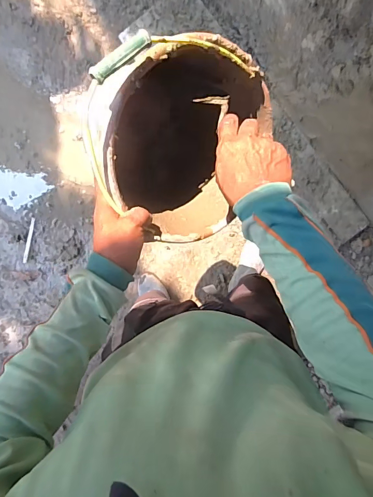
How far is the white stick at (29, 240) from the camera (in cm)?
141.6
